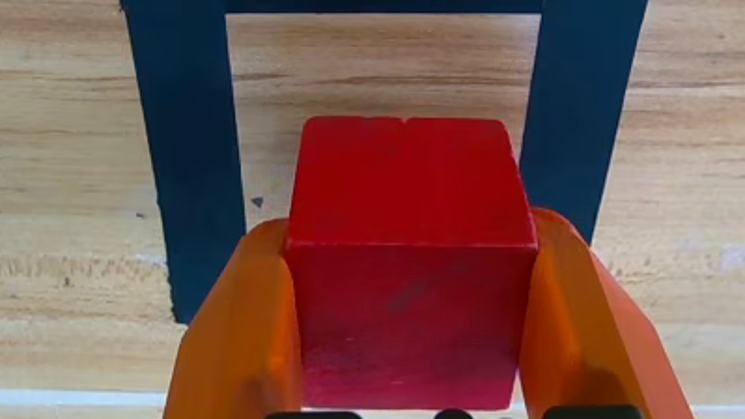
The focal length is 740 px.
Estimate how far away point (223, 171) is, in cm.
16.5
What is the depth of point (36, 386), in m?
0.20
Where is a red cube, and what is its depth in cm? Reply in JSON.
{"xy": [411, 245], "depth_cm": 11.4}
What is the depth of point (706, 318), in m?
0.19
